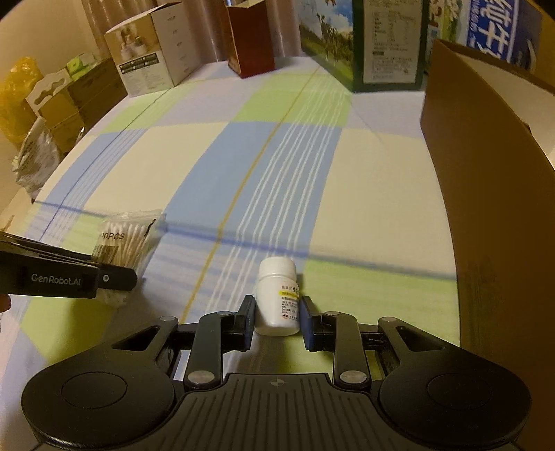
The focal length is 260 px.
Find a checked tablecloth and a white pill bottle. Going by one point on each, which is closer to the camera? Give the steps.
Checked tablecloth: at (243, 155), depth ≈ 26.8 cm
White pill bottle: at (278, 298), depth ≈ 13.4 cm
Depths: 13.4 < 26.8
Answer: white pill bottle
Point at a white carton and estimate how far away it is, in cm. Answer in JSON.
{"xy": [149, 52], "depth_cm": 36.3}
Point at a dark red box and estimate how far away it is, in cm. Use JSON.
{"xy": [249, 39], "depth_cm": 34.0}
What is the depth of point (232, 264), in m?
0.198
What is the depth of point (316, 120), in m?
0.290
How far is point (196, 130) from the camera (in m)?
0.316
